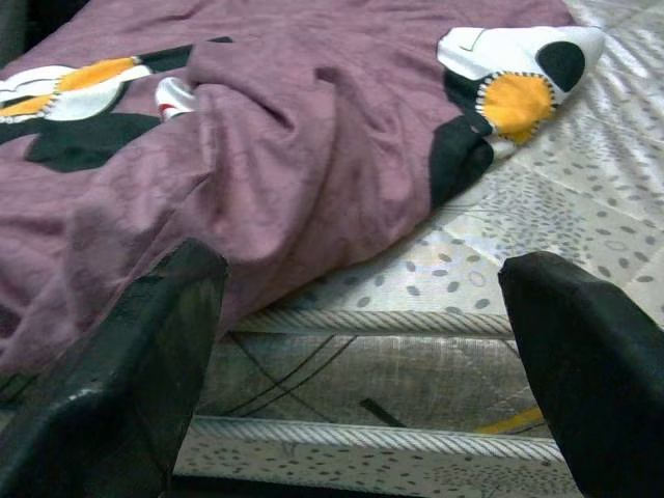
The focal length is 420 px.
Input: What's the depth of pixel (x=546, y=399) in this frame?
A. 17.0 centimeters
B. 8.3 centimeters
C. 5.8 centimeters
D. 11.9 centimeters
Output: B
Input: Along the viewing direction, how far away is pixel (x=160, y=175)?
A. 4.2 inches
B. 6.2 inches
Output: B
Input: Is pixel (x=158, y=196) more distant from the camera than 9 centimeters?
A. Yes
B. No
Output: A
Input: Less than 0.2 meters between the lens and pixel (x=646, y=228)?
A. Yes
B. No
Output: B
